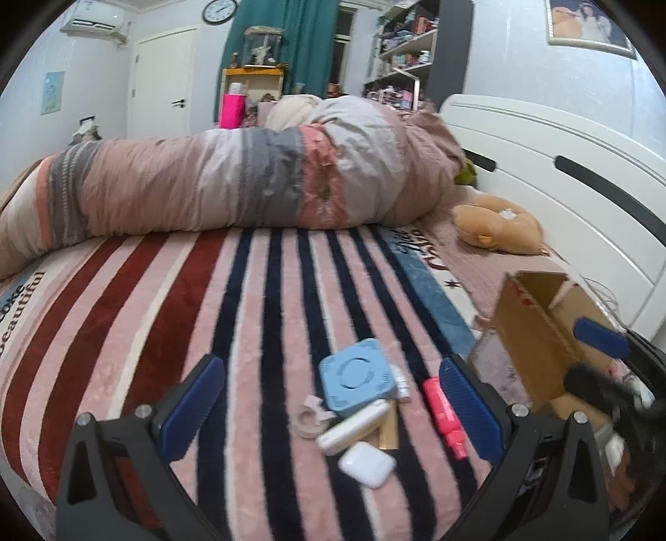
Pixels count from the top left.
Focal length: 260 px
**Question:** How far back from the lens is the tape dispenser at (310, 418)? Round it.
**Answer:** ~26 cm.

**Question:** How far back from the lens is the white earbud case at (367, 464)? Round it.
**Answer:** ~21 cm.

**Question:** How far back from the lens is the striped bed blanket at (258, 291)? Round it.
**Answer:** ~43 cm.

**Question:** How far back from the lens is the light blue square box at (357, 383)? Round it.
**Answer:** ~27 cm.

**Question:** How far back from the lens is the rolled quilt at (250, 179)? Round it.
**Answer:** ~51 cm.

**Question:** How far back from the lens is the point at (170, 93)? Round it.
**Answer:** ~185 cm.

